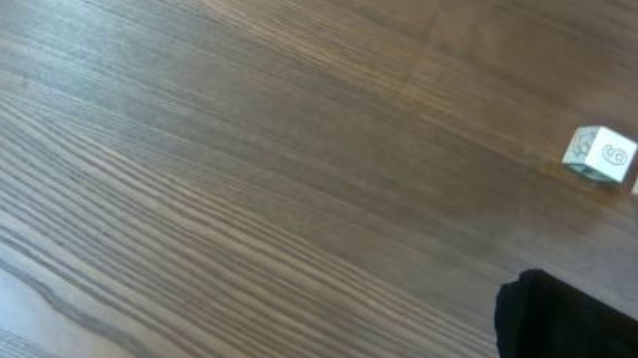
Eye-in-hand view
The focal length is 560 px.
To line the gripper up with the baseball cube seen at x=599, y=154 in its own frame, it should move 24.6 cm right and 12.7 cm down.
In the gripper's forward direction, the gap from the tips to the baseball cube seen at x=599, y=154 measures 25.9 cm.
